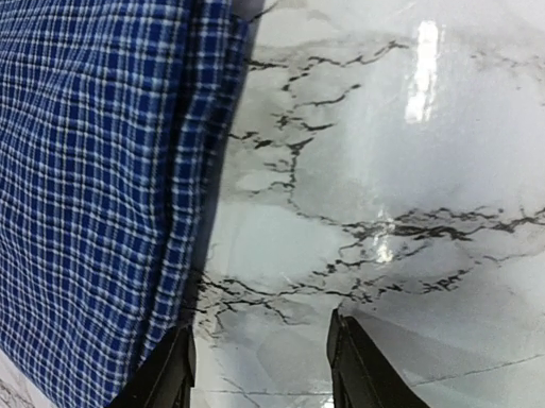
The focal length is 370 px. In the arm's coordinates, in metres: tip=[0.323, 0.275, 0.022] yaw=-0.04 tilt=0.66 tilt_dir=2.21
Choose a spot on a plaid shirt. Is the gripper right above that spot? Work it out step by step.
Plaid shirt: at (83, 48)
Going straight down, the gripper lands at: (275, 327)
Gap right in the picture ≈ -0.064 m
Gap up in the picture ≈ 0.094 m
Picture right, in the arm's axes = (cos(yaw), sin(yaw)) = (cos(-0.04), sin(-0.04)) = (0.999, -0.040)
Picture up, in the arm's axes = (-sin(yaw), cos(yaw)) = (0.040, 0.999)
Move = gap right × picture right + gap up × picture up = -0.064 × (0.999, -0.040) + 0.094 × (0.040, 0.999) = (-0.060, 0.096) m
Goal = tip + move = (0.323, 0.275) + (-0.060, 0.096) = (0.263, 0.371) m
Length of the move = √((-0.060)² + 0.096²) = 0.113 m
Lined up (within 0.02 m)? 0.113 ≥ 0.02, so no
